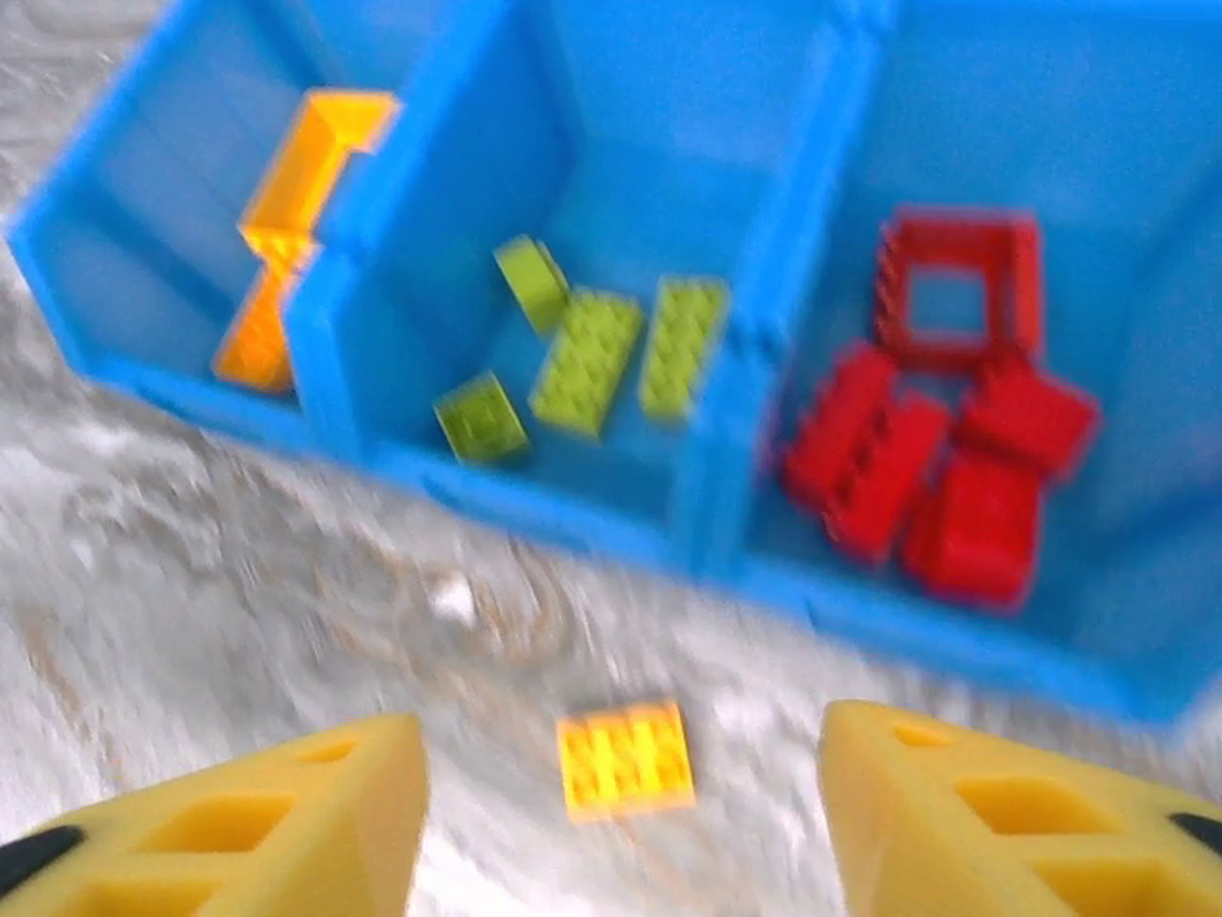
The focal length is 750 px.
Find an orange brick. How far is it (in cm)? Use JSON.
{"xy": [625, 759], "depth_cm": 27.8}
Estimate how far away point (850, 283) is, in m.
0.349
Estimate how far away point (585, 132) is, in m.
0.393
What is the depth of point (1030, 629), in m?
0.287
